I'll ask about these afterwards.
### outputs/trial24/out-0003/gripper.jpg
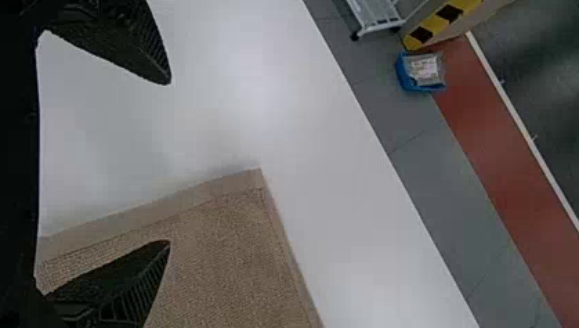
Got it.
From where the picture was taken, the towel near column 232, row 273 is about 9 inches away.
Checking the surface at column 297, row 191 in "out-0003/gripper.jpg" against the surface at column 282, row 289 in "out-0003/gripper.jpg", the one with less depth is the surface at column 282, row 289 in "out-0003/gripper.jpg".
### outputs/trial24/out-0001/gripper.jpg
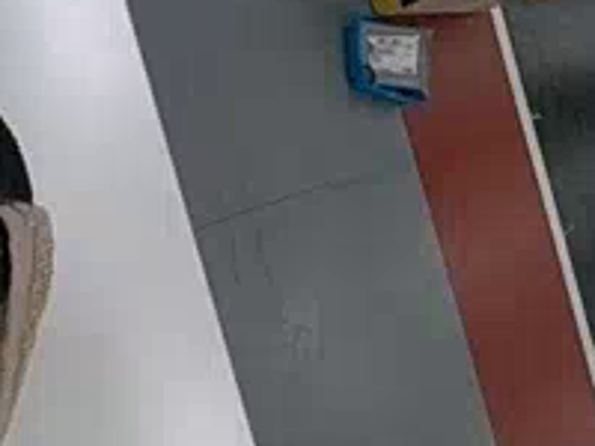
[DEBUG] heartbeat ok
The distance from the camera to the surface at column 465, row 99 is 97 inches.
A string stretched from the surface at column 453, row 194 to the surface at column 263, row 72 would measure 36 inches.
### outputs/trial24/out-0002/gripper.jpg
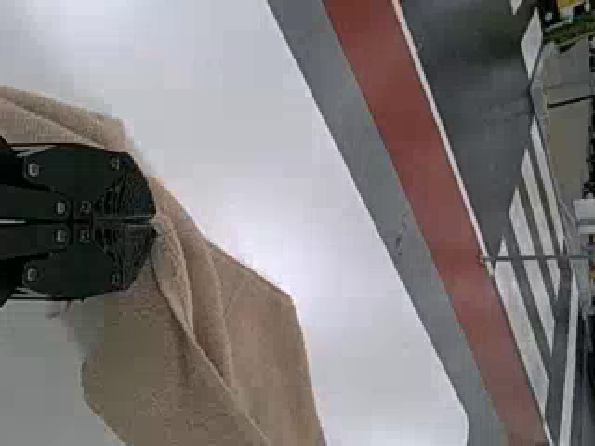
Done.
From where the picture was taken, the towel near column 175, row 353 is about 14 inches away.
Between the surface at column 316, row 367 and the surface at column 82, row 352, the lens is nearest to the surface at column 82, row 352.
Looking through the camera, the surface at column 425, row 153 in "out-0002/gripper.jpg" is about 112 inches away.
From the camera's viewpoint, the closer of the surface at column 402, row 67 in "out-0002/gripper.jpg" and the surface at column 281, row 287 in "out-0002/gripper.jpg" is the surface at column 281, row 287 in "out-0002/gripper.jpg".
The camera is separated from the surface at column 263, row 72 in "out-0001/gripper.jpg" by 67 inches.
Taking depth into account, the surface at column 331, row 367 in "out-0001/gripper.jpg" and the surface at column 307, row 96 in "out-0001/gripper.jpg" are 29 inches apart.
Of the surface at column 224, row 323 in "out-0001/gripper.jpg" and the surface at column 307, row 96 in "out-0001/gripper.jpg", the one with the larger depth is the surface at column 307, row 96 in "out-0001/gripper.jpg".
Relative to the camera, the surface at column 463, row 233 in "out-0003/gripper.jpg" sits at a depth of 64 inches.
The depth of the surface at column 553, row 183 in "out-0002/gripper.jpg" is 246 inches.
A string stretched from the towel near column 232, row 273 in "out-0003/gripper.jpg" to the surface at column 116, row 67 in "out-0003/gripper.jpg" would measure 8 inches.
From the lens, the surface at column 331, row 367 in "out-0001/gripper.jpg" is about 67 inches away.
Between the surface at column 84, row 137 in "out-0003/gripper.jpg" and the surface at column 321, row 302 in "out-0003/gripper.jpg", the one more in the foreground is the surface at column 84, row 137 in "out-0003/gripper.jpg".
